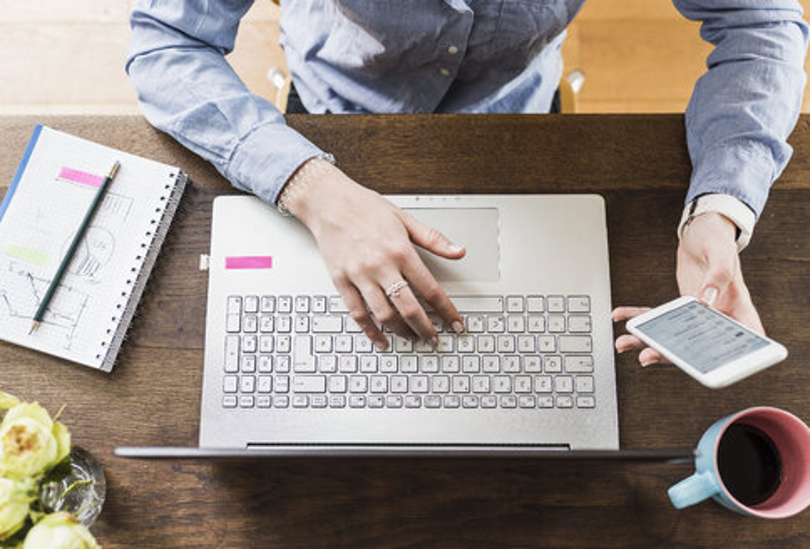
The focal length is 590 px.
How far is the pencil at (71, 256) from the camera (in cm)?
72.4
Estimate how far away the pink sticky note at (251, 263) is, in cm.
72.2
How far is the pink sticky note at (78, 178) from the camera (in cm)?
75.3
